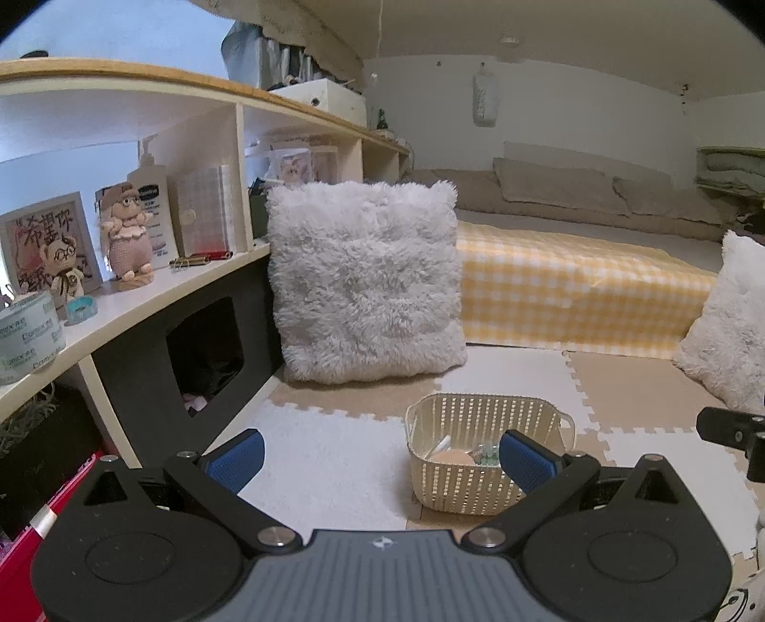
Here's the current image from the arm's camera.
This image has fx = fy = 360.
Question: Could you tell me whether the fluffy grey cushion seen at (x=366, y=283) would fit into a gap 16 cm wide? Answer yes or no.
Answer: No

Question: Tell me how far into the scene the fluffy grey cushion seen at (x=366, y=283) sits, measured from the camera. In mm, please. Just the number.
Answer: 591

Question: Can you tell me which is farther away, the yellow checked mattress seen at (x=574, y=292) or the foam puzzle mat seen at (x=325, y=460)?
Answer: yellow checked mattress

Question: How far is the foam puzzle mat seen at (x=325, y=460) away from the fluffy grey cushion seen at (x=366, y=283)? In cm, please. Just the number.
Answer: 29

